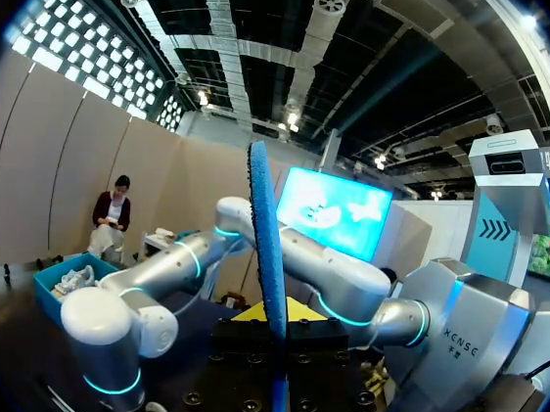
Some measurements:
1. How far off is point x=140, y=330 from whoever took this picture (m)?
0.20
2. How far off is point x=293, y=205 from whoever took this picture (m)?
2.06
3. How far off is point x=444, y=120 from whoever took this picture (m)?
3.48
4. How far off is point x=263, y=123 from whoever took this picture (m)?
7.05
5. How far off is point x=398, y=229 from whoever took this picture (m)?
2.19
